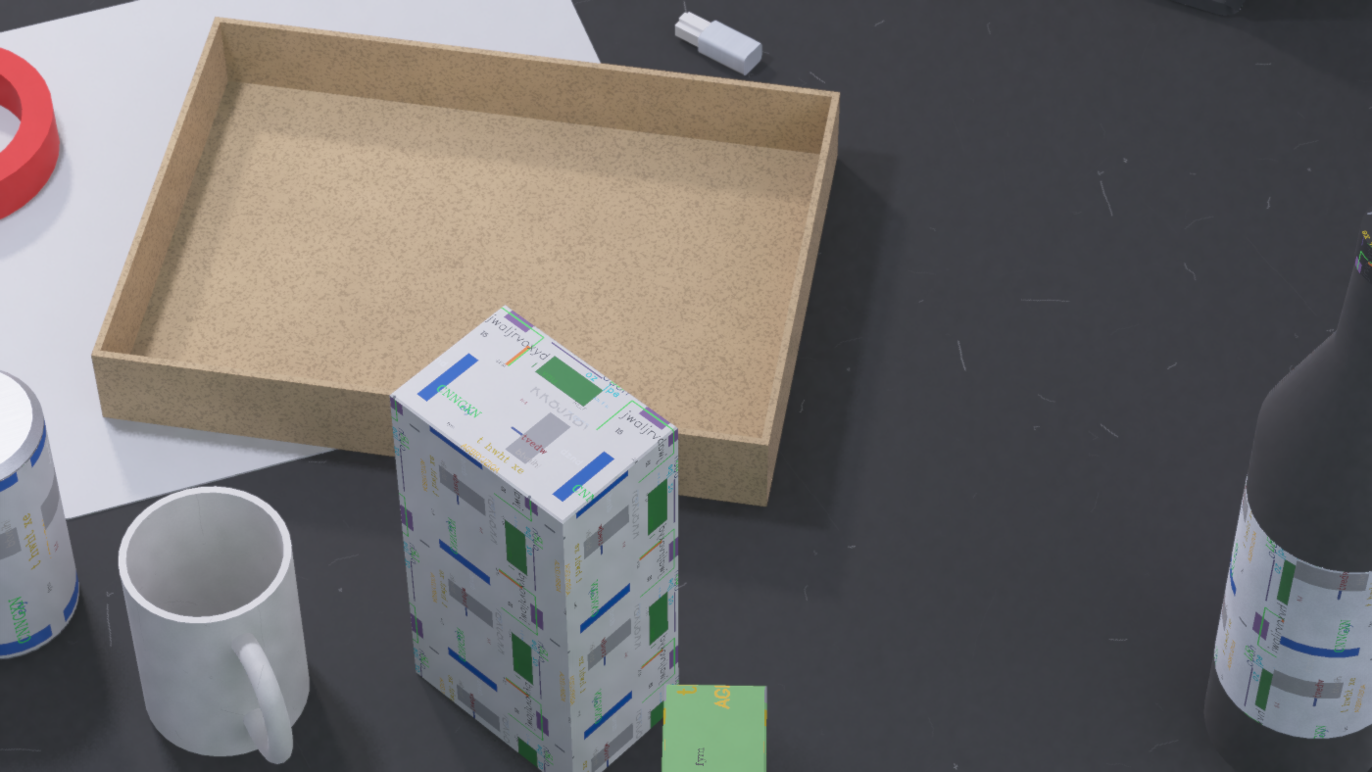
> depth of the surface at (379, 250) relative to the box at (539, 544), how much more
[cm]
Around 31 cm
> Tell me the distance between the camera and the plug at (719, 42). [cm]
Around 177 cm
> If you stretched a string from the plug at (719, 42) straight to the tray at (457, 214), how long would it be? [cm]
Around 16 cm
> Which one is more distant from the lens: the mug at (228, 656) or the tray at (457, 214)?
The tray
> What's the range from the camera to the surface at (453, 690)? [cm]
Around 152 cm
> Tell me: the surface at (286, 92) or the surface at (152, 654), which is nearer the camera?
The surface at (152, 654)
